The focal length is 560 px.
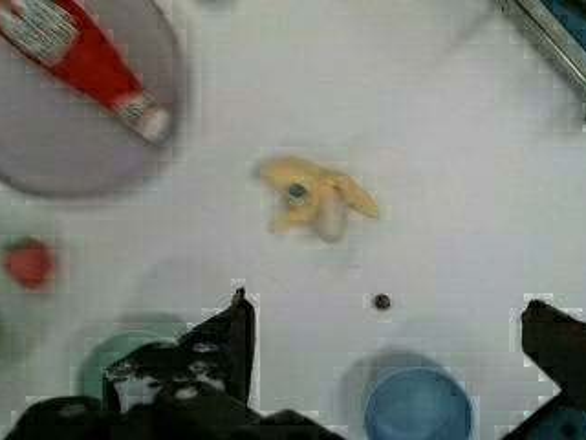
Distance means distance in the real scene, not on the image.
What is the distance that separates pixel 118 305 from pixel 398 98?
319 millimetres

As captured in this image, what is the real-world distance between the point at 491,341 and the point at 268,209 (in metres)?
0.237

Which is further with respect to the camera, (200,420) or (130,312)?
(130,312)

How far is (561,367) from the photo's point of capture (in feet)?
0.506

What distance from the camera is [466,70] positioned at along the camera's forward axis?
1.723 feet

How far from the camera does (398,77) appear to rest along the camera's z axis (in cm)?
52.0

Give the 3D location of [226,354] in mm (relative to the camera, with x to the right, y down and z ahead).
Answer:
(-14, 28, 119)

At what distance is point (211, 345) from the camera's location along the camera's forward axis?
0.404 ft

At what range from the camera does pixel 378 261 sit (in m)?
0.519

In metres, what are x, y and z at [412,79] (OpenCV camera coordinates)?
(0.110, -0.129, 0.521)

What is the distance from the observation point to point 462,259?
523 mm

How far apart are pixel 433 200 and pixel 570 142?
0.139m

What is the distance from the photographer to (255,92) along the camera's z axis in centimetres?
51.6

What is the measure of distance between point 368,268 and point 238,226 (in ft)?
0.410

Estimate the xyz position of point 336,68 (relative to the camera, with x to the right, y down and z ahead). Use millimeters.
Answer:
(39, -138, 517)

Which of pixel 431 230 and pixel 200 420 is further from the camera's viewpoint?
pixel 431 230

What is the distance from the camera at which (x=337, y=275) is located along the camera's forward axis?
0.518m

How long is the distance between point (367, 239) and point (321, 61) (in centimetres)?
16.8

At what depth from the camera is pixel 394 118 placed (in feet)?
1.709

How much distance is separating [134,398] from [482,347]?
47.5 cm
